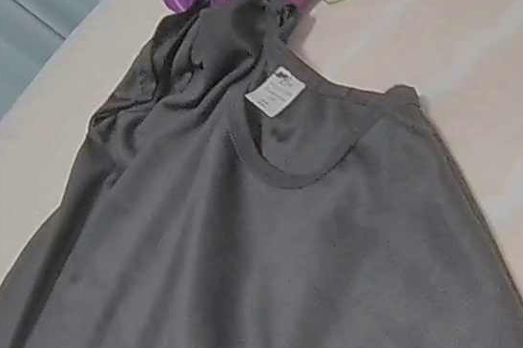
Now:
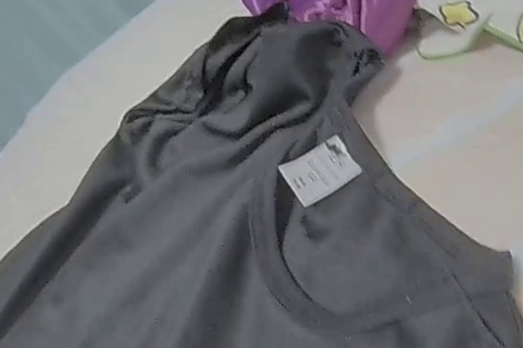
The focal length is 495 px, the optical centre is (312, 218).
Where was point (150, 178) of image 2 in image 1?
[130, 158]
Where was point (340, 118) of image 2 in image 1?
[280, 55]
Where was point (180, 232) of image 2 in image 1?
[175, 178]
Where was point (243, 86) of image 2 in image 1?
[189, 67]
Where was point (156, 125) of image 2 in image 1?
[121, 119]
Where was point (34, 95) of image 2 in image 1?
out of view
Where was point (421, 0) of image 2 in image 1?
out of view
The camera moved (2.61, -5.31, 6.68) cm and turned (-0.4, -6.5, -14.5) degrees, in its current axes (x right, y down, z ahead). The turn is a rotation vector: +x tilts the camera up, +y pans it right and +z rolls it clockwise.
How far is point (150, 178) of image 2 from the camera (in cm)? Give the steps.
Match in image 1: (130, 158)
Lens distortion: too large to triangulate
Depth: about 32.8 cm
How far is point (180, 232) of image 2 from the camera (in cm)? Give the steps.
Match in image 1: (175, 178)
Lens distortion: small
Without the rotation = (175, 178) rotated by (0.4, 6.5, 14.5) degrees = (248, 150)
Shift in y = 150 - 232 = -82 px
Pixels from centre = 150 - 218 = -68 px
Depth = (focal length * move down - pixels from centre * move ahead) / shift = (495 * (-5.31) - (-68) * 6.68) / (-82) = (-2628.45 - (-454.24)) / (-82) = -2174.21 / (-82) = 26.5 cm
